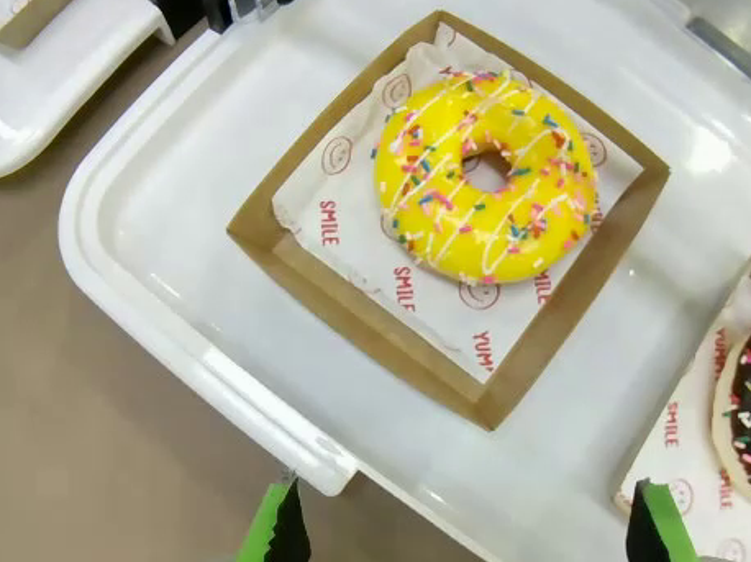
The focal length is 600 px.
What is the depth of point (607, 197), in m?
0.252
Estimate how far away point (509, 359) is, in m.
0.245
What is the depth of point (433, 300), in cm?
24.8
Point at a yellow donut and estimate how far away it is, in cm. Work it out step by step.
Location: (474, 235)
Edges: (407, 103), (560, 256)
Apparent size = √((560 - 407)² + (256 - 103)²) = 216 px
Physical size ≈ 8.8 cm
Depth = focal length · physical size / apparent size = 600 · 8.8 / 216 = 24.4 cm
